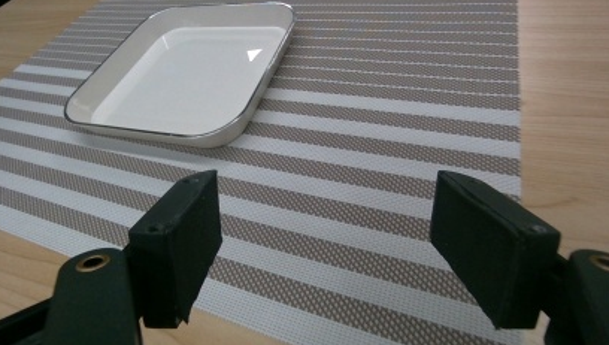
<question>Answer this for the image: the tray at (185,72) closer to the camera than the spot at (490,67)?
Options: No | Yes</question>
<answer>No</answer>
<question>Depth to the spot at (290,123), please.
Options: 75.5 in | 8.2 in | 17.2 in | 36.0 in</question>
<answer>8.2 in</answer>
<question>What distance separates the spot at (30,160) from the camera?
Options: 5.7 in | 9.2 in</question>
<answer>9.2 in</answer>
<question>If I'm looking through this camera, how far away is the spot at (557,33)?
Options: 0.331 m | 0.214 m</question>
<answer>0.214 m</answer>
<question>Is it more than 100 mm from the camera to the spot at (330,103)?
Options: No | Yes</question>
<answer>Yes</answer>
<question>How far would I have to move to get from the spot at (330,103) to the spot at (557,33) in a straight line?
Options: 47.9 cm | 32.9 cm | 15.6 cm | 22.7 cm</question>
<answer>15.6 cm</answer>
